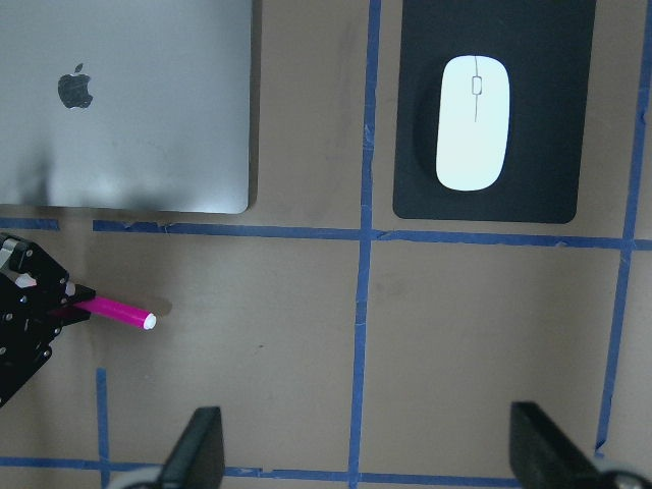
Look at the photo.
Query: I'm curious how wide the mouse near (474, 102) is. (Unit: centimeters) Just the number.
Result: 5.8
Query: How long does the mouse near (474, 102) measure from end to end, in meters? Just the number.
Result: 0.113
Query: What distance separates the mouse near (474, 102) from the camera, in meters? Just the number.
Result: 0.394
